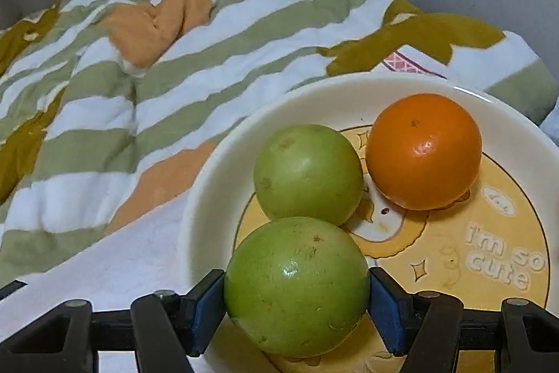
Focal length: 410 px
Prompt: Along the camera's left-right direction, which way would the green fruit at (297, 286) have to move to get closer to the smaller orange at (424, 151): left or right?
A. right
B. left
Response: A

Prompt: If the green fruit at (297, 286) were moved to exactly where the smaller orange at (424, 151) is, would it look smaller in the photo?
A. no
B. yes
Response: B

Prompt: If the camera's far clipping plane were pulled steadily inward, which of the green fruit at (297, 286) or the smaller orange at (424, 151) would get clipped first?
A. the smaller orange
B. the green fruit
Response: A

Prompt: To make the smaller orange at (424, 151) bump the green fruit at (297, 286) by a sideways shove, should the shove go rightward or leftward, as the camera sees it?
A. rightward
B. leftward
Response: B

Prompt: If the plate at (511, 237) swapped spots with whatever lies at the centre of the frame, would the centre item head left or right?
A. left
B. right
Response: B

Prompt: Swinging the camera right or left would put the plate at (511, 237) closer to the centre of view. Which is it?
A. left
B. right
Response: B

